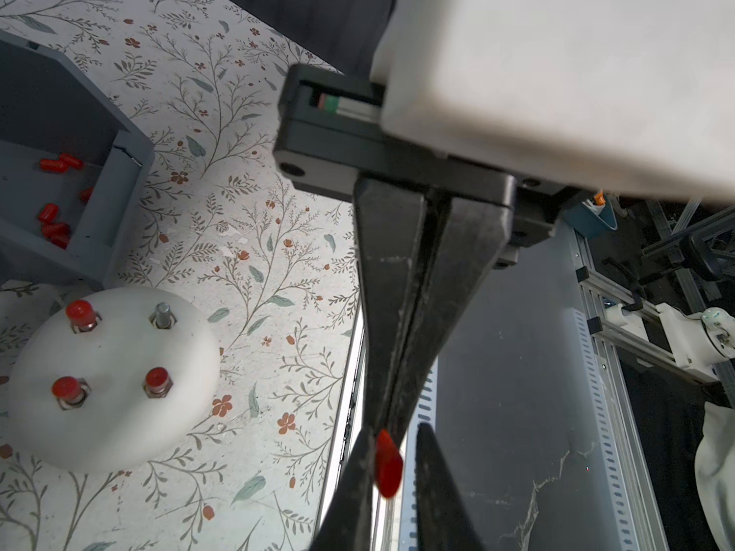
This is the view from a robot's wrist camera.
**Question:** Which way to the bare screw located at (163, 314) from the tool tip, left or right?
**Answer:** left

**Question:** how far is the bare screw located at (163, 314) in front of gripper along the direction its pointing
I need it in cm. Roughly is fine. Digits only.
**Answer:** 11

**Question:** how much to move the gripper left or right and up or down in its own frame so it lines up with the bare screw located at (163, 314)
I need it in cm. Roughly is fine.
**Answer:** left: 15 and down: 4

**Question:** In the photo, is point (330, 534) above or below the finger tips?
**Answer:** below

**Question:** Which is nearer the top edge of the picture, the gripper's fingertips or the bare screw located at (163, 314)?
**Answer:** the bare screw located at (163, 314)

